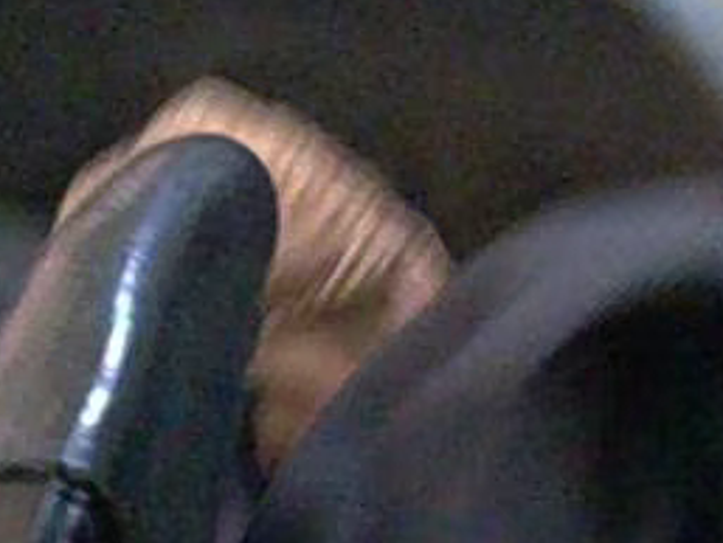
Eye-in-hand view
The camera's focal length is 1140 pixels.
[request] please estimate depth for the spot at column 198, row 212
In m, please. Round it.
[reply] Roughly 0.08 m.
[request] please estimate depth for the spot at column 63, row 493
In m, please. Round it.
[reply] Roughly 0.06 m.
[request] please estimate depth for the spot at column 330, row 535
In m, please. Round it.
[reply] Roughly 0.11 m.
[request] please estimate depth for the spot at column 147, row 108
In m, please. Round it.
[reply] Roughly 0.27 m.
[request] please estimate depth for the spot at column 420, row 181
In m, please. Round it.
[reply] Roughly 0.25 m.
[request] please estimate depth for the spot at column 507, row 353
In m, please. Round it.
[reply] Roughly 0.11 m.
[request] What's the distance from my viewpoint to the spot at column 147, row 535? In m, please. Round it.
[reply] Roughly 0.07 m.
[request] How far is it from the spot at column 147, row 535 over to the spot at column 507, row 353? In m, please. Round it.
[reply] Roughly 0.05 m.
